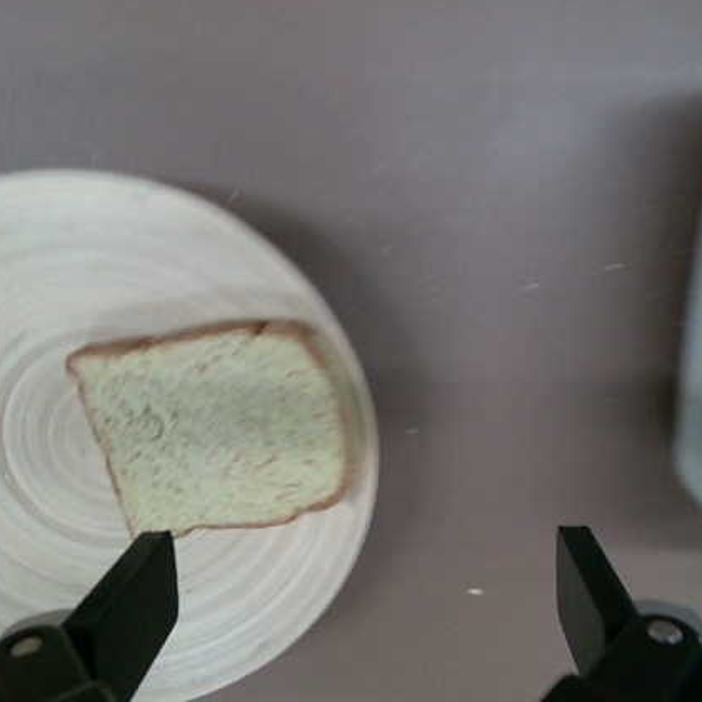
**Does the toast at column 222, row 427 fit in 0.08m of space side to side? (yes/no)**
No

